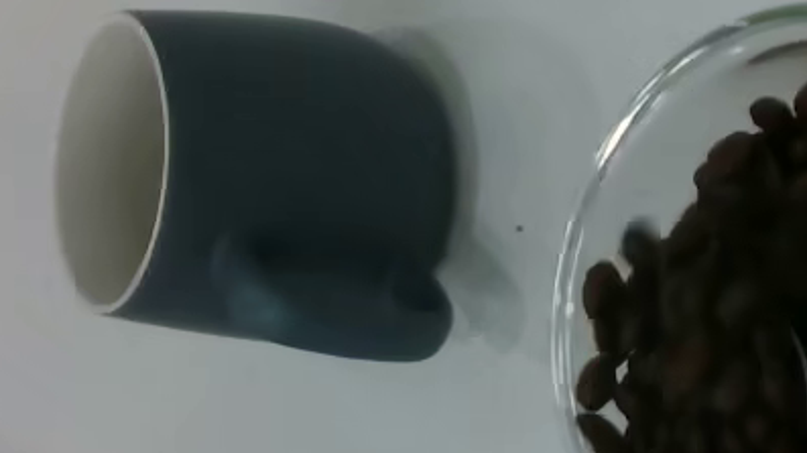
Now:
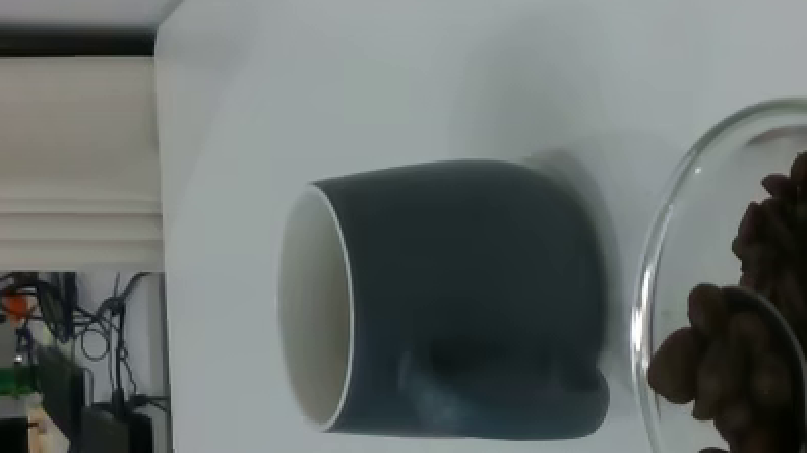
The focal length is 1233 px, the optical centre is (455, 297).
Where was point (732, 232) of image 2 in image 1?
[700, 160]
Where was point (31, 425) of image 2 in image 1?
out of view
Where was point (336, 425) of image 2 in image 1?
[121, 309]
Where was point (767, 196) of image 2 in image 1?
[755, 125]
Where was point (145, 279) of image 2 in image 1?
out of view
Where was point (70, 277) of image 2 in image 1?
out of view
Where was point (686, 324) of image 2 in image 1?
[623, 261]
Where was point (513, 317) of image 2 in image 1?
[351, 213]
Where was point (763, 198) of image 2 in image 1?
[753, 128]
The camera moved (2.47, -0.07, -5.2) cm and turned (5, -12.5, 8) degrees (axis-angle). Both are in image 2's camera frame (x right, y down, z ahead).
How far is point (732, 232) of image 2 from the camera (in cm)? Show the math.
Same point in image 1: (700, 160)
Lens distortion: small
With the camera's turn undone = (700, 160) rotated by (-5, 12.5, -8) degrees = (978, 208)
Disparity in x = 978 - 732 = 246 px
Pixels from centre = 978 - 455 = 523 px
Depth = (focal length * move right - pixels from centre * move ahead) / disparity = (1233 * 2.47 - 523 * (-5.2)) / 246 = (3045.51 - (-2719.6)) / 246 = 5765.11 / 246 = 23.4 cm
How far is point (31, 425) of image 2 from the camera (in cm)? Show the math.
Same point in image 1: out of view, so can't triangulate
Depth by eye ≈ 262.1 cm
